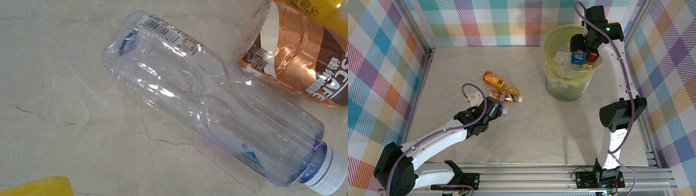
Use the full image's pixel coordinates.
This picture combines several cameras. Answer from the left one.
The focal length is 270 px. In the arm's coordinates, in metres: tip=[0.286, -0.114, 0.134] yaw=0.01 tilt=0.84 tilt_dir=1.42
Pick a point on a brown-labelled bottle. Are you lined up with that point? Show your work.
Brown-labelled bottle: at (323, 69)
Spot straight below the gripper: (181, 192)
Gap right in the image ≈ 0.092 m
Gap up in the image ≈ 0.079 m
Image right, in the arm's axes = (cos(yaw), sin(yaw)) = (cos(0.01), sin(0.01)) = (1.000, 0.010)
Image up, in the arm's axes = (-sin(yaw), cos(yaw)) = (-0.010, 1.000)
Move = gap right × image right + gap up × image up = 0.092 × (1.000, 0.010) + 0.079 × (-0.010, 1.000) = (0.091, 0.080) m
Target = tip + move = (0.286, -0.114) + (0.091, 0.080) = (0.377, -0.034) m
Length of the move = √(0.091² + 0.080²) = 0.121 m
Lined up (within 0.02 m)? 0.121 ≥ 0.02, so no
